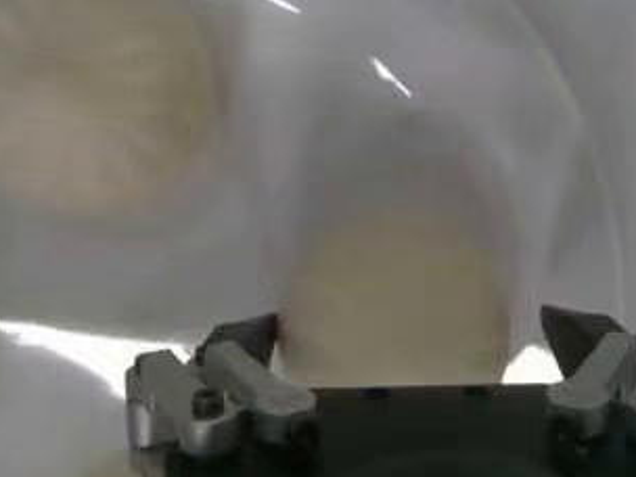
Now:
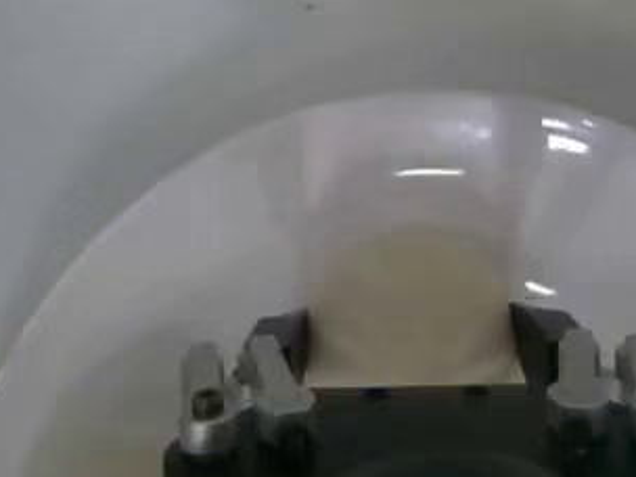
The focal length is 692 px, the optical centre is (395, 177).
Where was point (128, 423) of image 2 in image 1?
out of view
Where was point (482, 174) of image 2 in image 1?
out of view
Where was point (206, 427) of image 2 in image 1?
on the gripper
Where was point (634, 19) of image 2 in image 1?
out of view
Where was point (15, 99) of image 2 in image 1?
out of view
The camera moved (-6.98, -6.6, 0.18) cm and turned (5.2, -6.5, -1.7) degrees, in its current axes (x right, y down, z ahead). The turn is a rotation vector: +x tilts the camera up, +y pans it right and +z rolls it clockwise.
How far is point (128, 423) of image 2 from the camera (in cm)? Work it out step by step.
Same point in image 1: out of view, so can't triangulate
Depth by eye ~ 23.3 cm
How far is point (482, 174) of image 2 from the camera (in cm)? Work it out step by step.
Same point in image 1: out of view, so can't triangulate
Depth by eye ~ 24.0 cm
